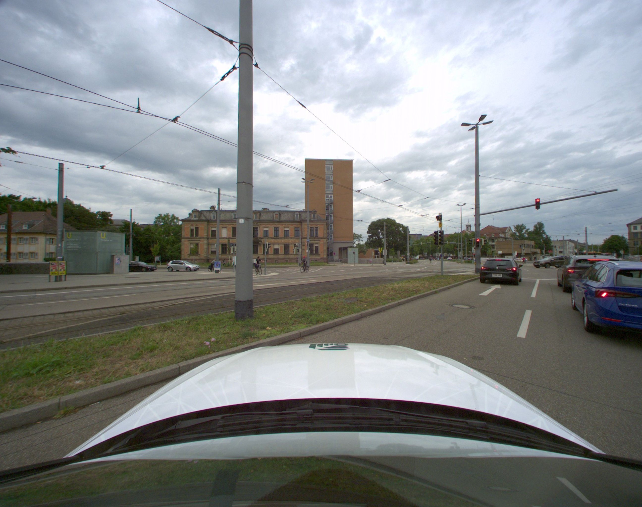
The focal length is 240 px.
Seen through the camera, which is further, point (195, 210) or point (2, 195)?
point (195, 210)

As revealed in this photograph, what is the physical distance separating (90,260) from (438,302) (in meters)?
29.9

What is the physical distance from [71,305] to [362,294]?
9.59 metres

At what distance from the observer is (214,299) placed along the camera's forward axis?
28.1 ft

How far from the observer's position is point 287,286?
12.1m

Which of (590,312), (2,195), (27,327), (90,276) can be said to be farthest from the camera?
(2,195)

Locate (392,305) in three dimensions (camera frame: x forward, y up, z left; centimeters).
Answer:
(723, -159, -202)

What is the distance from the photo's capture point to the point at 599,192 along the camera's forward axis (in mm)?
17044

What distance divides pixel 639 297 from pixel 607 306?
0.39 meters

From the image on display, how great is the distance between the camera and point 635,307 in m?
3.94

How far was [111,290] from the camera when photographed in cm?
1184

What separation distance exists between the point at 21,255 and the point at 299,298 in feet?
256

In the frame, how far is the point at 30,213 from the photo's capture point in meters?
56.3

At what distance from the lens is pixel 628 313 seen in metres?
3.95

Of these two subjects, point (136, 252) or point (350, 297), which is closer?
point (350, 297)

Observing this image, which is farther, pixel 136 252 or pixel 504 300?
pixel 136 252

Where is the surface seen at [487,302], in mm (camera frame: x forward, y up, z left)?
(7800, -1606, -5245)

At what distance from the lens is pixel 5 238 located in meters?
51.3

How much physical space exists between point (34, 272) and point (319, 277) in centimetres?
3129

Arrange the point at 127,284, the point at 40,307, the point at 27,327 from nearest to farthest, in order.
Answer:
the point at 27,327, the point at 40,307, the point at 127,284

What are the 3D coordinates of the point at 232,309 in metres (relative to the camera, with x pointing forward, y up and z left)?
(6.15, -1.45, 2.38)

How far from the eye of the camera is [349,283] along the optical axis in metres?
13.5

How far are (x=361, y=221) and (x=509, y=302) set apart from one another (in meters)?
19.1
